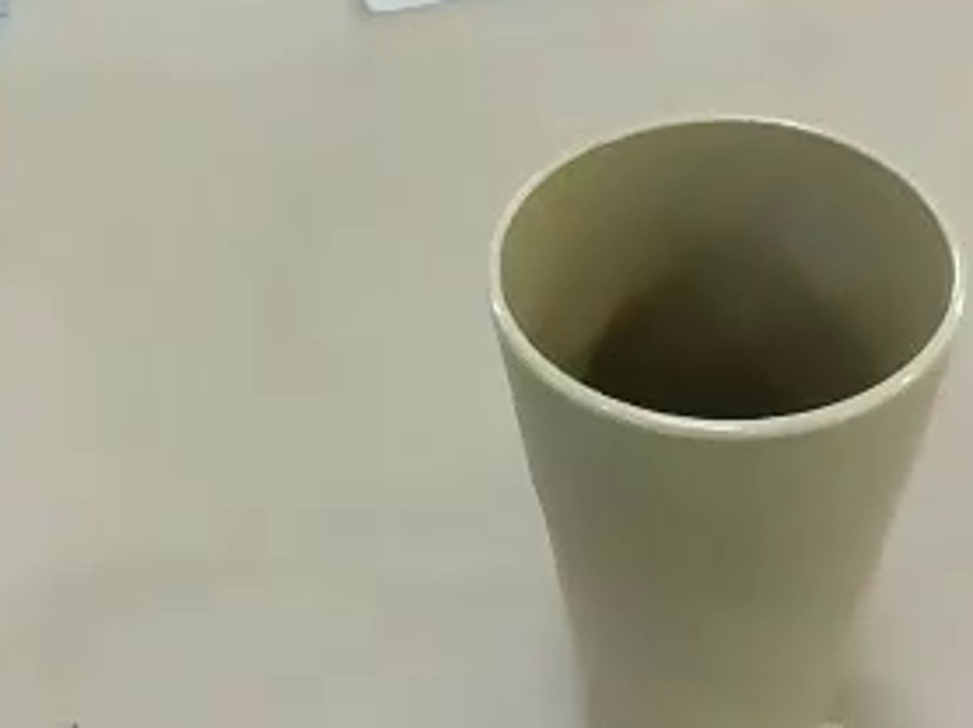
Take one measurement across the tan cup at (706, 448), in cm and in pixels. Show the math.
True span ≈ 7.3 cm
Edges: (511, 388), (893, 506)
Apparent span = √((893 − 511)² + (506 − 388)²) = 400 px
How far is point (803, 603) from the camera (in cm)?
23.5
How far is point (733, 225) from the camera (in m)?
0.26
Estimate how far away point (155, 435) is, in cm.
42.9
